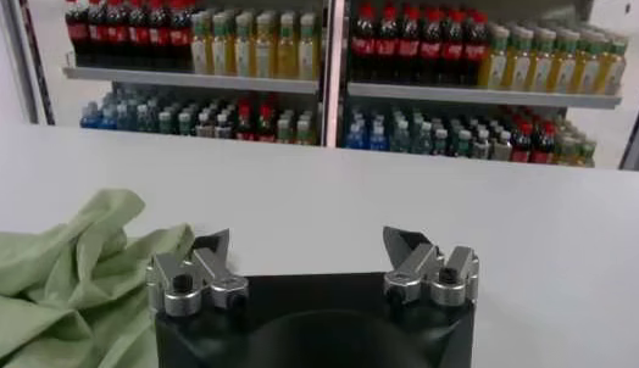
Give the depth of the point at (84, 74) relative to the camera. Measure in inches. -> The depth is 52.7 in.
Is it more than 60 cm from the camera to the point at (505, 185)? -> No
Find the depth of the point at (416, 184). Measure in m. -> That's 0.481 m.
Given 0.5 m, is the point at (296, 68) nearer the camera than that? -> No
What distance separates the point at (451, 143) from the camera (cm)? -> The point at (451, 143) sits about 140.9 cm away.
